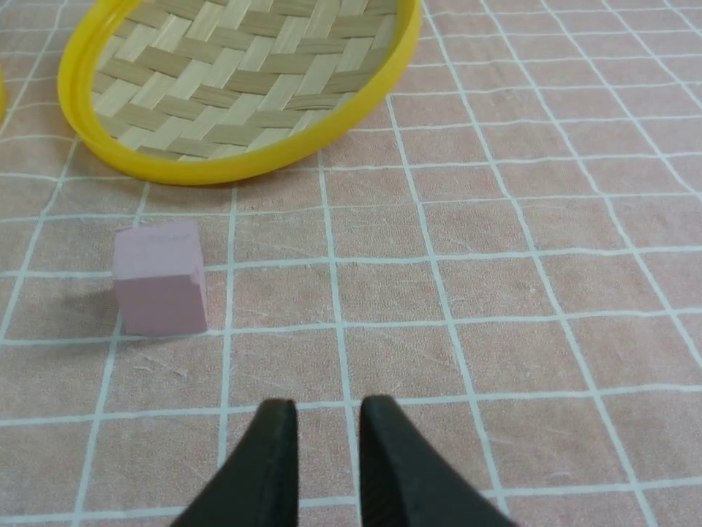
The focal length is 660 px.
the small pink cube span across: 1.4 inches
